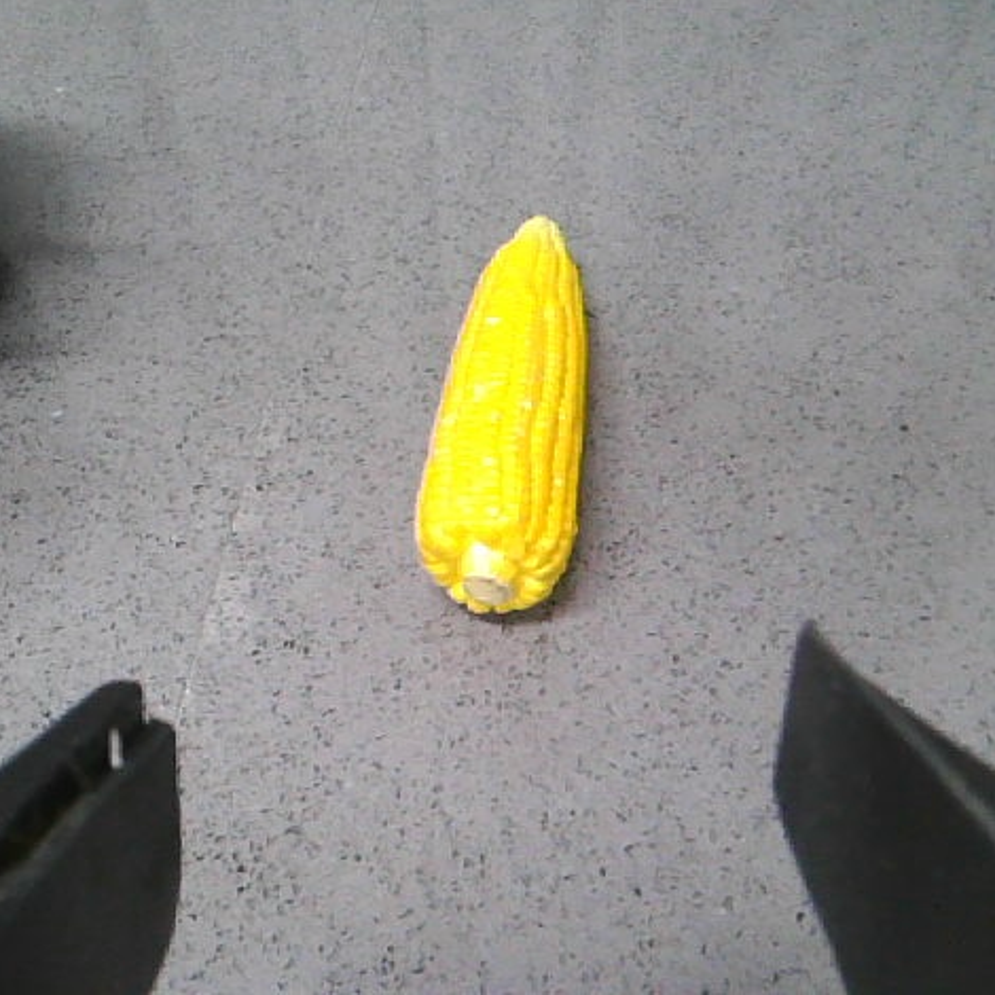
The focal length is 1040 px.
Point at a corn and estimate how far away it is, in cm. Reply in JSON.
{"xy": [502, 471], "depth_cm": 31.4}
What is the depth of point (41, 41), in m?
0.584
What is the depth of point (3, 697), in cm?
32.2
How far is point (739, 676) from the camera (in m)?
0.320
